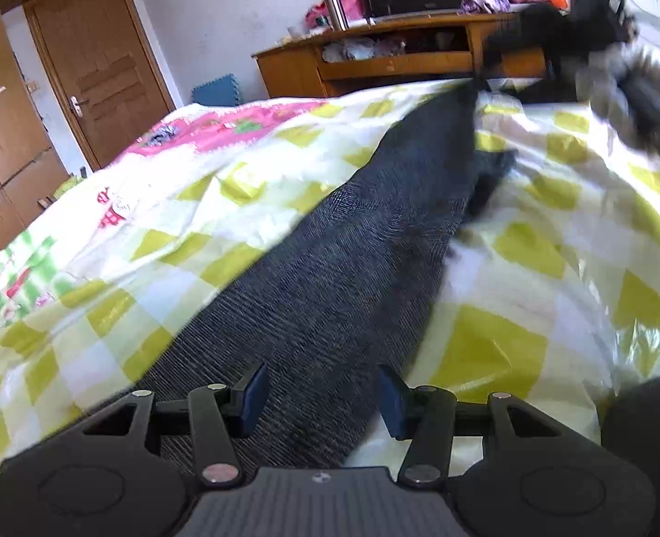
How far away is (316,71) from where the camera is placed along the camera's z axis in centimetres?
124.3

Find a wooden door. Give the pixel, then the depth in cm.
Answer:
[100,76], 191.3 cm

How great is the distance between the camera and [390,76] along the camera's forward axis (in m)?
1.090

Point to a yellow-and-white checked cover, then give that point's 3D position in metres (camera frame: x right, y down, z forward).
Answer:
[548, 256], at (0.158, -0.011, 0.212)

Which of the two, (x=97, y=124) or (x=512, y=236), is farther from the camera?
(x=97, y=124)

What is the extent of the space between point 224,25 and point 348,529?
2.494 m

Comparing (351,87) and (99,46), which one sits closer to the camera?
(351,87)

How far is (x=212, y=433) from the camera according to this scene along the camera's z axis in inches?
2.77

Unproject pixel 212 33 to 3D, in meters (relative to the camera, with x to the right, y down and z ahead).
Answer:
(-0.794, -1.641, 1.871)

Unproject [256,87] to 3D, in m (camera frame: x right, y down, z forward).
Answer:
(-0.485, -1.219, 2.045)

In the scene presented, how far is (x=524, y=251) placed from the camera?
0.222 m

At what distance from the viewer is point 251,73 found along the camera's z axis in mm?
1972

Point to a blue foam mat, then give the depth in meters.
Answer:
(216, 89), 2.192 meters

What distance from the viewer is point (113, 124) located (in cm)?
214.7

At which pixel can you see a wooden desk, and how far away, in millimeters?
[391,62], 1018 millimeters

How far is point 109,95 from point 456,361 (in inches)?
116.03

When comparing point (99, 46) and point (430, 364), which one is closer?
point (430, 364)

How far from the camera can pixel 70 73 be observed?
1.700m

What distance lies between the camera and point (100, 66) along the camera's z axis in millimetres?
1878

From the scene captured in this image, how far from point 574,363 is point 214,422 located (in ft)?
0.598

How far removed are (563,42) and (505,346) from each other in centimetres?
25.6
